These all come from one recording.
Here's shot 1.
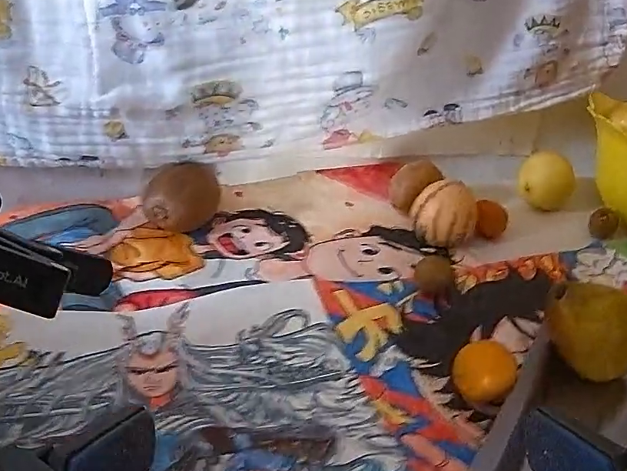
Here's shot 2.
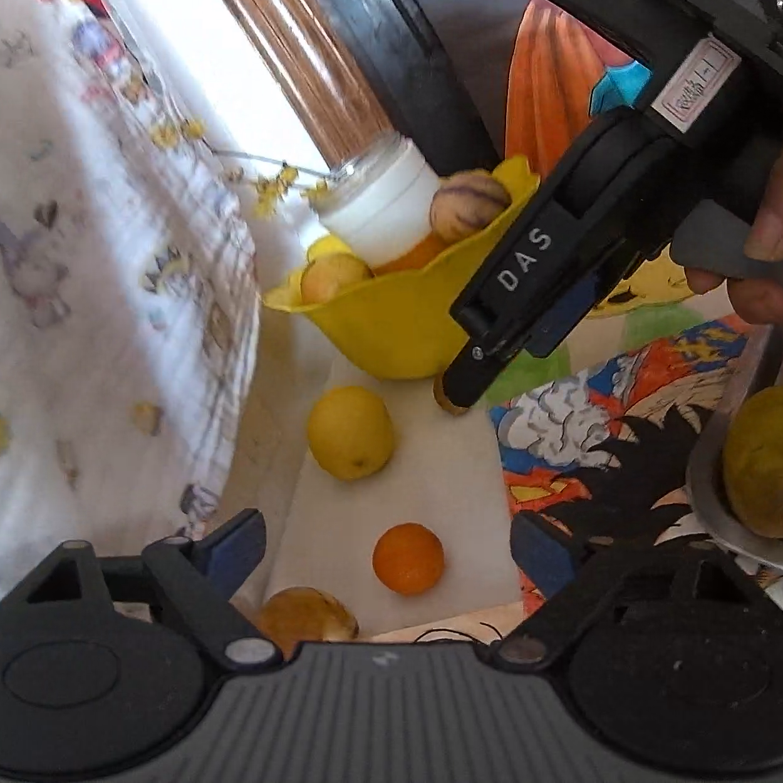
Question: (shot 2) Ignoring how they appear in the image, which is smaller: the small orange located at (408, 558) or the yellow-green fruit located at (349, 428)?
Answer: small orange

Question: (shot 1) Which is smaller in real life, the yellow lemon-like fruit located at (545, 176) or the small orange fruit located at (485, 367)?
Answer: small orange fruit

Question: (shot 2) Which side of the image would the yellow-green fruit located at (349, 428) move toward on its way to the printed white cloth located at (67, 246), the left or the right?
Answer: left

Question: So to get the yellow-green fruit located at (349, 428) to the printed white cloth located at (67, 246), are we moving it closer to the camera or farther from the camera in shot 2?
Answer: closer

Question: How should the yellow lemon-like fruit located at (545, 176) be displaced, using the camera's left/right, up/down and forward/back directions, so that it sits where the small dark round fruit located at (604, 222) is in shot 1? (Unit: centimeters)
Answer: right by 4.8, then down by 4.2, then back by 2.4

